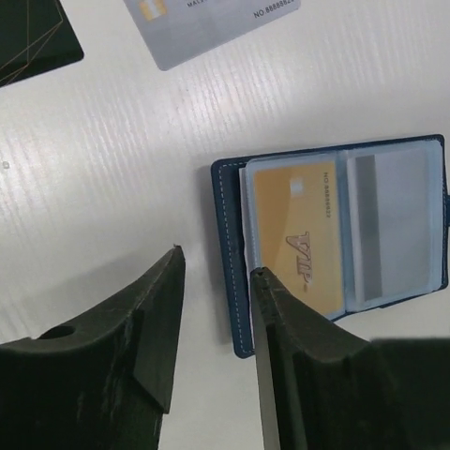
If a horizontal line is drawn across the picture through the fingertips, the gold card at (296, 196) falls above it.
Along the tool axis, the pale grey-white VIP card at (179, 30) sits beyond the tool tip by 10.5 centimeters.
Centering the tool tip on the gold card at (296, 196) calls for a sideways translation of 4.0 centimeters to the right.
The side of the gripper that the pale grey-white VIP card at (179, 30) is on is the left.
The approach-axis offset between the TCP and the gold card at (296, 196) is 5.6 centimeters.
